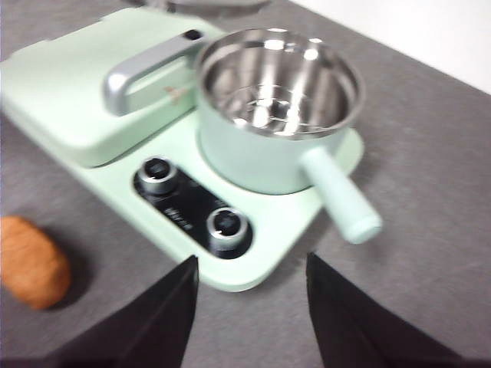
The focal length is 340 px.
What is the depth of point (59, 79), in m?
0.36
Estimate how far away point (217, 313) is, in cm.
32.5
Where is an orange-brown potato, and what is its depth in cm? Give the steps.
Pixel: (34, 266)
Opposite edges: (35, 227), (35, 308)
Apparent span = 308 - 227 = 81 px
Real span ~ 6.9 cm
Distance from the camera = focal length * real span / apparent span = 340 * 6.9 / 81 = 29.0 cm
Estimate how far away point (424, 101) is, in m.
0.57
